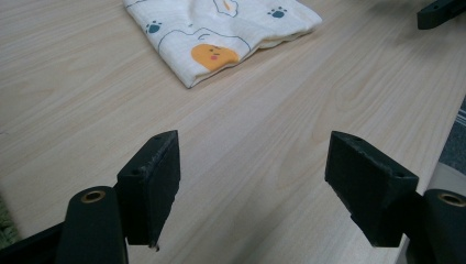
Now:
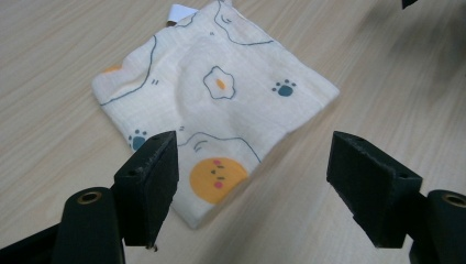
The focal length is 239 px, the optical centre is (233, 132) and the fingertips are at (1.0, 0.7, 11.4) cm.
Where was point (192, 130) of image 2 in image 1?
[199, 26]
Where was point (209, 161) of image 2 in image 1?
[209, 45]
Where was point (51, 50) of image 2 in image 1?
out of view
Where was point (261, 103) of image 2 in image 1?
[257, 20]
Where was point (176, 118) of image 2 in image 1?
[187, 20]
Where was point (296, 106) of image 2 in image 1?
[285, 23]
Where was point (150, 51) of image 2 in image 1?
out of view
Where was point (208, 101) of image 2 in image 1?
[215, 14]
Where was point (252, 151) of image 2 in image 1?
[245, 43]
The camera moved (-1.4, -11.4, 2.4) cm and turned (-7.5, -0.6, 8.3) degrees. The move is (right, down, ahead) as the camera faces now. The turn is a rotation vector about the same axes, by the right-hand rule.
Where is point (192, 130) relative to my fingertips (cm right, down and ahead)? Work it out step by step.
Same point in image 1: (199, 26)
Lens distortion: small
With the camera's turn undone = (199, 26) rotated by (7.5, 0.6, -8.3) degrees = (181, -7)
Parallax in y = -7 - 130 = -137 px
Pixels from centre = -7 - 132 = -139 px
Depth = (focal length × move down - pixels from centre × move ahead) / parallax = (239 × (-11.4) - (-139) × 2.4) / (-137) = (-2724.6 - (-333.6)) / (-137) = -2391 / (-137) = 17.5 cm
Right of the camera = (x - centre x) × depth / focal length = (192 - 233) × 17.5 / 239 = -3.0 cm
Down from the camera = (y - centre y) × depth / focal length = (130 - 132) × 17.5 / 239 = -0.1 cm
From the fingertips = (right, down, depth) - fingertips = (-3.0, -0.1, 17.5) - (1.0, 0.7, 11.4) = (-4.0, -0.8, 6.1) cm
Is that point where the fingertips would close? no
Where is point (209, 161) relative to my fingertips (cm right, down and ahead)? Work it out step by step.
Same point in image 1: (209, 45)
Lens distortion: small
With the camera's turn undone = (209, 45) rotated by (7.5, 0.6, -8.3) degrees = (195, 12)
Parallax in y = 12 - 161 = -149 px
Pixels from centre = 12 - 132 = -120 px
Depth = (focal length × move down - pixels from centre × move ahead) / parallax = (239 × (-11.4) - (-120) × 2.4) / (-149) = (-2724.6 - (-288)) / (-149) = -2436.6 / (-149) = 16.4 cm
Right of the camera = (x - centre x) × depth / focal length = (209 - 233) × 16.4 / 239 = -1.6 cm
Down from the camera = (y - centre y) × depth / focal length = (161 - 132) × 16.4 / 239 = 2.0 cm
From the fingertips = (right, down, depth) - fingertips = (-1.6, 2.0, 16.4) - (1.0, 0.7, 11.4) = (-2.6, 1.3, 5.0) cm
Is that point where the fingertips would close? no
